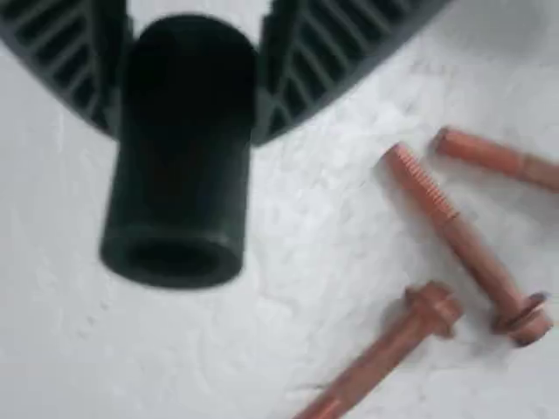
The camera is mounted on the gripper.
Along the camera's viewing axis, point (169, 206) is 3.5 in out.
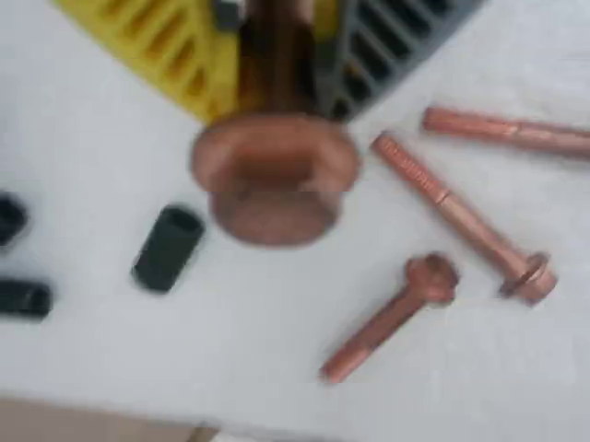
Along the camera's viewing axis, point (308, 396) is 8.6 in out.
